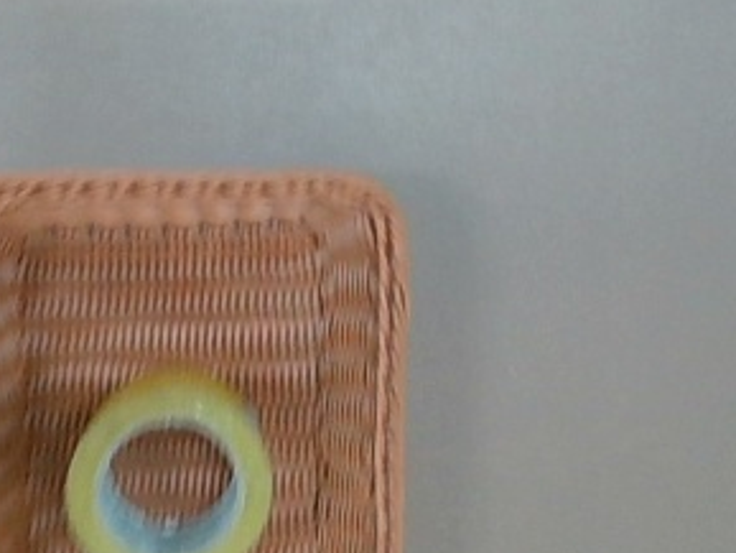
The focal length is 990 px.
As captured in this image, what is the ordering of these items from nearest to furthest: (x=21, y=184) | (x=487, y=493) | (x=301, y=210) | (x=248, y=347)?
(x=21, y=184), (x=301, y=210), (x=248, y=347), (x=487, y=493)

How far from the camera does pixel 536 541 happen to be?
2.021ft

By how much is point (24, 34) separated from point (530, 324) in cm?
33.4

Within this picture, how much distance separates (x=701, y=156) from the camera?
0.592 metres

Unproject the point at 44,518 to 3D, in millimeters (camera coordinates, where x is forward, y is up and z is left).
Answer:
(569, -141, 189)

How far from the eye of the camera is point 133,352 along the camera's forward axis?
559 mm

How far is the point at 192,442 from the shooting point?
1.881 feet

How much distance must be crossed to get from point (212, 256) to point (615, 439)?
0.267 m

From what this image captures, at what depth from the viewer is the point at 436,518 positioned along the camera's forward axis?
605 millimetres

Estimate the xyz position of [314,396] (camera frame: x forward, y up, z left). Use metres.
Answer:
(0.579, -0.069, 0.032)

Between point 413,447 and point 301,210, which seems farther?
point 413,447

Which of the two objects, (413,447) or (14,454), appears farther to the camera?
(413,447)

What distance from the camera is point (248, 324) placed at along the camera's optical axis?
1.857 ft

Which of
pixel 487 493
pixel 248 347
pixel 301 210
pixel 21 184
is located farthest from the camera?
pixel 487 493

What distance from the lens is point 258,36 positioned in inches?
21.35

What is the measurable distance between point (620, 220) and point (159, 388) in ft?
0.932

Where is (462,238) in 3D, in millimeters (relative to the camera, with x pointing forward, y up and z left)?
(579, 23, -54)

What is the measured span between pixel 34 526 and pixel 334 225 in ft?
0.816

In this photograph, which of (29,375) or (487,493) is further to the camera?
(487,493)

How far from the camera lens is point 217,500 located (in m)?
0.580

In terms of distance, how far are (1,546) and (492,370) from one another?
299mm

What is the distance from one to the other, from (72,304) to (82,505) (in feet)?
0.361

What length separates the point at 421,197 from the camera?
57.2cm
